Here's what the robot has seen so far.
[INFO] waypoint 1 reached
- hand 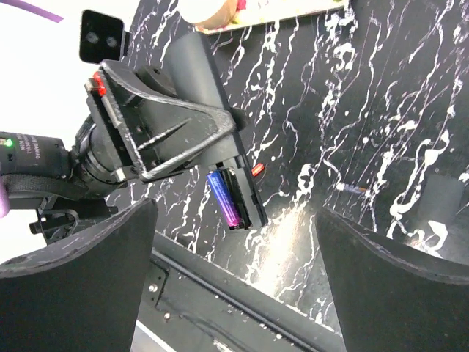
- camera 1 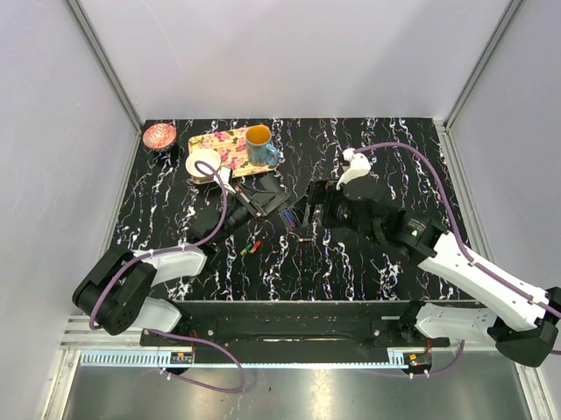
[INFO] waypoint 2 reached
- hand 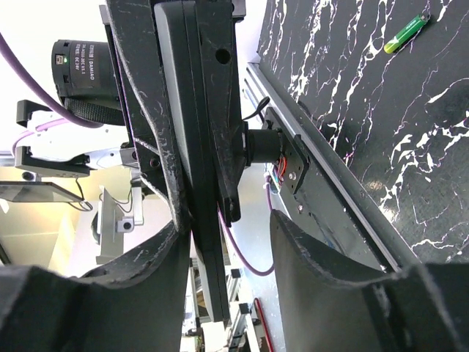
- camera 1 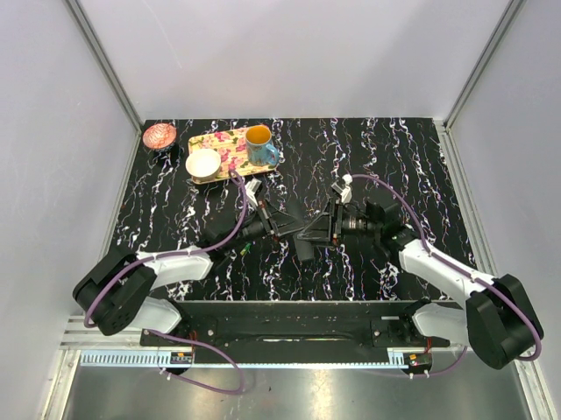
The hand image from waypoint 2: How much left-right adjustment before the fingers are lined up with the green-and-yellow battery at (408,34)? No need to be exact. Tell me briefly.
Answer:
6 inches right or so.
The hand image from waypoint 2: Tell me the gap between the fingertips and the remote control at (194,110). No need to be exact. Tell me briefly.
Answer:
I'd put it at 3 inches.
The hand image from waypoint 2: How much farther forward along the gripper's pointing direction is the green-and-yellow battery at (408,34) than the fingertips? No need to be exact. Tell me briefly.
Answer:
7 inches forward.
